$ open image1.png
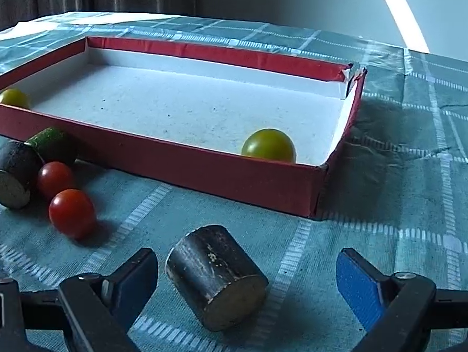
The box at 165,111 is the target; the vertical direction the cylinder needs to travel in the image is up.
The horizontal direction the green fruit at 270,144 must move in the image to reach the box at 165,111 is left.
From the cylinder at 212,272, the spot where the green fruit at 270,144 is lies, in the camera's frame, 2.8 cm to the right, 5.4 cm up and 9.0 cm forward.
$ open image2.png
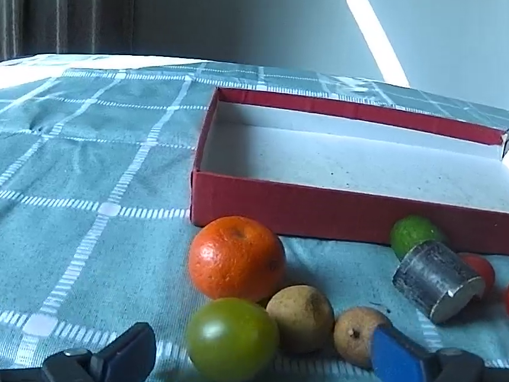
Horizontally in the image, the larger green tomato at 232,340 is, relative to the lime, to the left.
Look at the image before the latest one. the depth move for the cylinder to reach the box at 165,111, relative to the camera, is farther
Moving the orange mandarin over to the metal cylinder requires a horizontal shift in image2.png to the right.
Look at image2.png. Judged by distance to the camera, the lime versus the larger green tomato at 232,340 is farther.
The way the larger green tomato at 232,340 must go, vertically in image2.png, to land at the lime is up.
